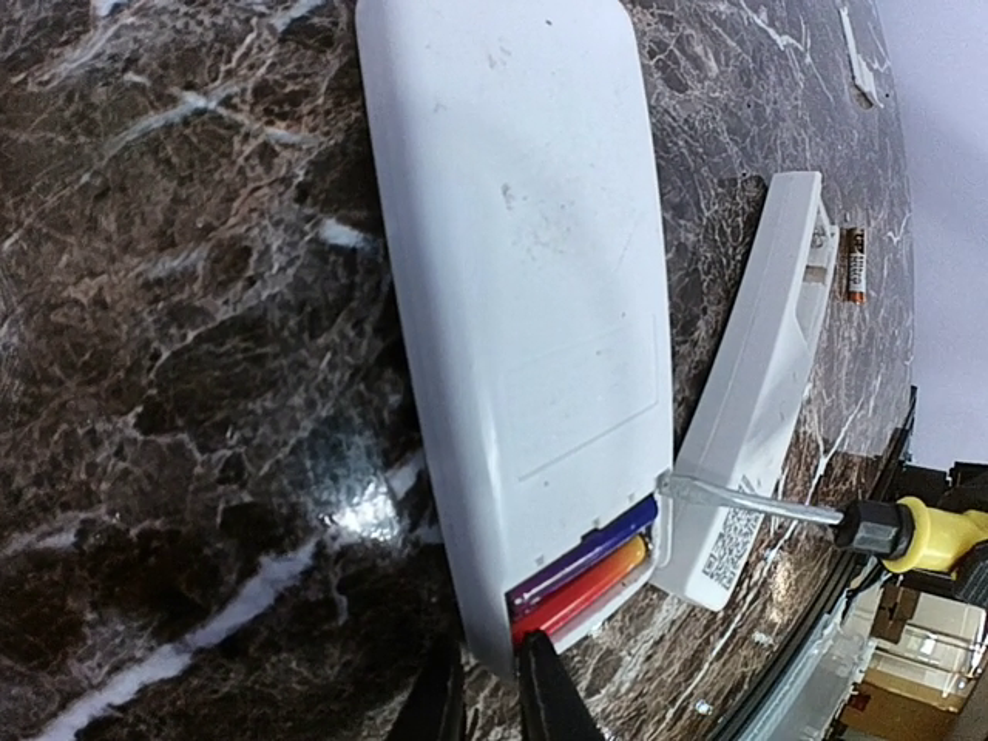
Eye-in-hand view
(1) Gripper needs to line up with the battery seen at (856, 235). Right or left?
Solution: right
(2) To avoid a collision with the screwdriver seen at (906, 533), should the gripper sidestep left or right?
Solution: left
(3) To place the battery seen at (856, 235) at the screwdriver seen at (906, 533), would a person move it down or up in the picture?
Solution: down
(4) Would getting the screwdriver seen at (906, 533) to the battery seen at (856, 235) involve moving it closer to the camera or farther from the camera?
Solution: farther
